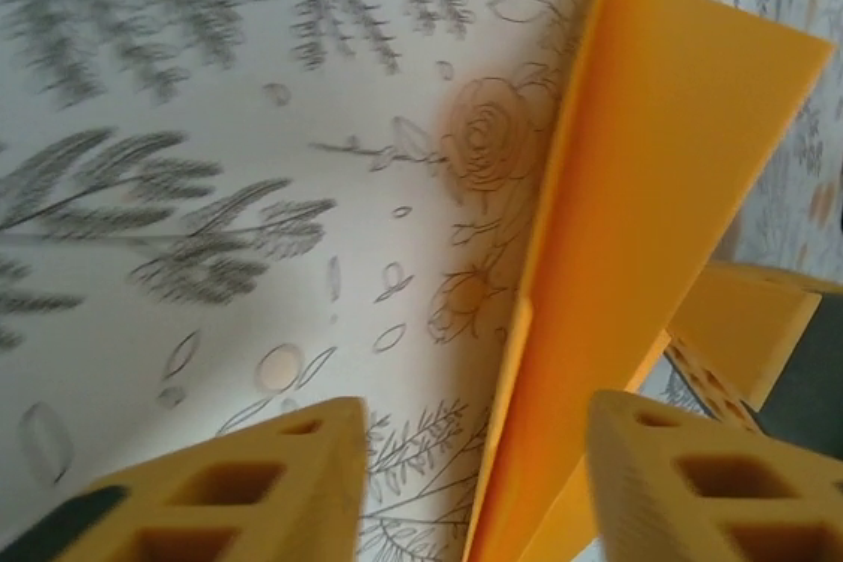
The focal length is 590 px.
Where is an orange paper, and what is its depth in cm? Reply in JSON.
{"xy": [686, 90], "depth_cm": 11.6}
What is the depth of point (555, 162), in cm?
15.3
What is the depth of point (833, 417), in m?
0.161
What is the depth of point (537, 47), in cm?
14.0
